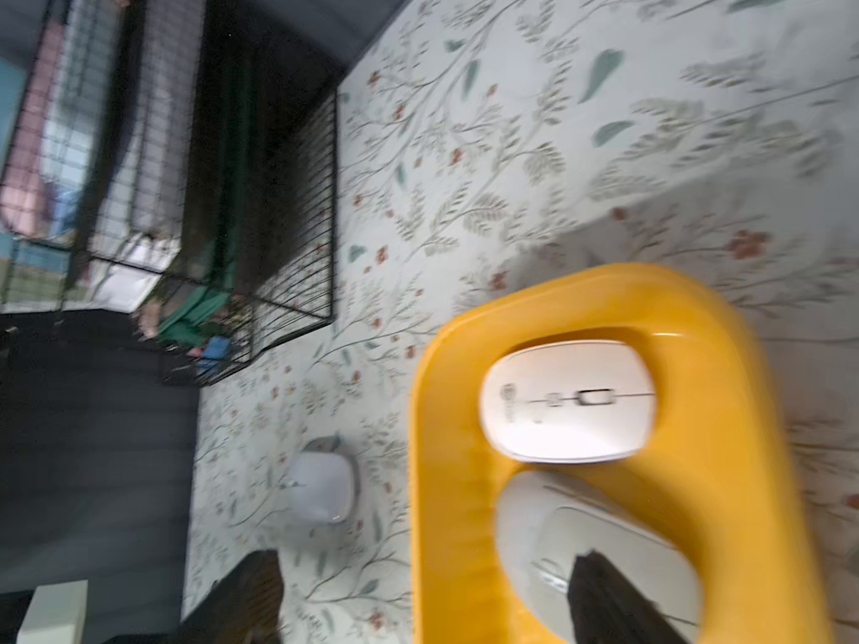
### What's the left-right separation from the fingertips to the white mouse at 565,395?
Right by 2.7 inches.

### Along the line the hand is pointing, how far ahead of the fingertips does the white mouse at 565,395 lie?
4.5 inches.

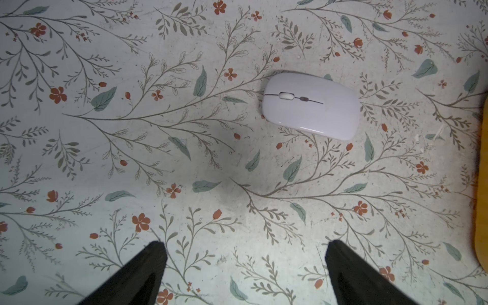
### What's the left-right separation from the fingertips to the white mouse at 307,103?
Right by 2.6 inches.

### Along the line the hand is pointing, how far ahead of the fingertips does the white mouse at 307,103 lie?
4.6 inches.

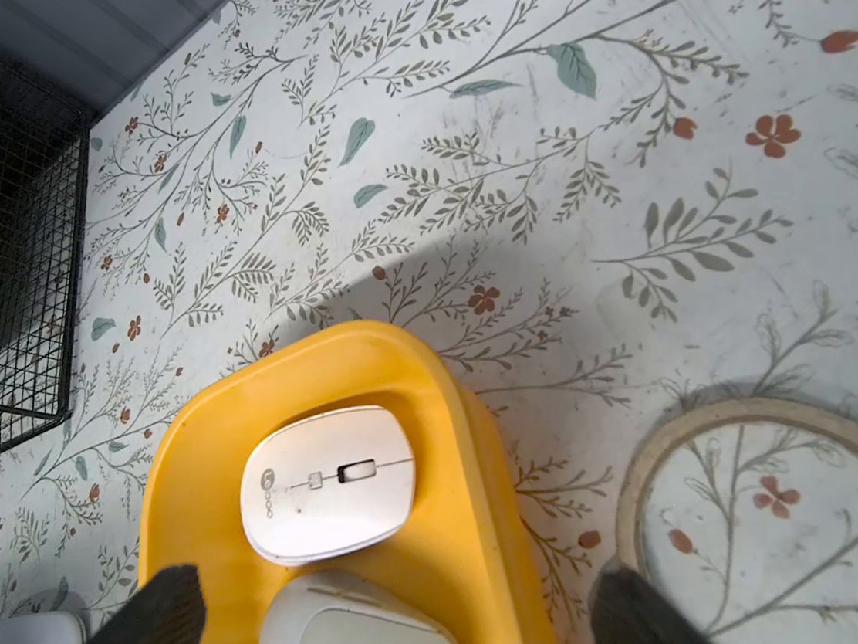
### What's the left-right separation from the fingertips to the white mouse at 329,474?
Left by 1.3 inches.

### Along the line the hand is pointing, how far ahead of the fingertips does the white mouse at 329,474 lie?
4.4 inches.

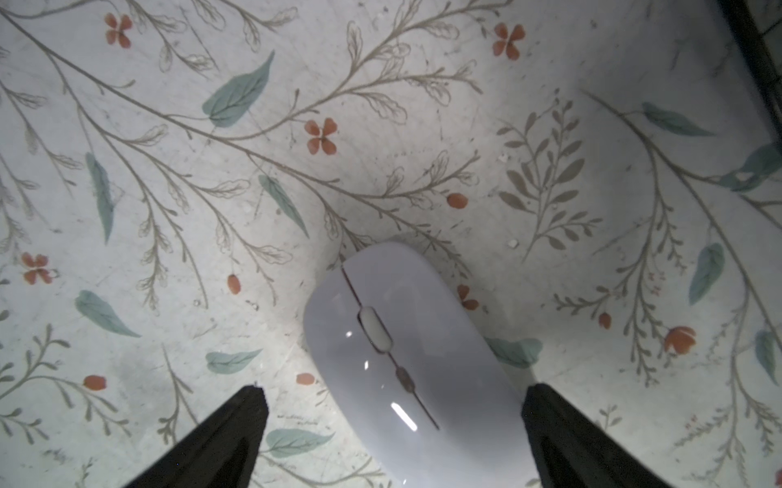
### What's the left-right separation from the fingertips to the mouse at 427,399?
Right by 0.5 inches.

